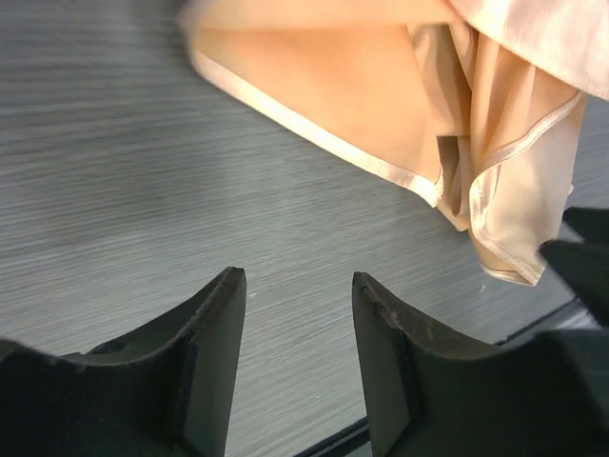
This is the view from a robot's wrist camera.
Operator: lateral delta fingertips to the cloth at (463, 114)
[cm]
Robot: 9.7 cm to the right
Operator: In gripper-forward terms, how far away is the cloth at (463, 114) from the tips in cm?
Robot: 10.9 cm
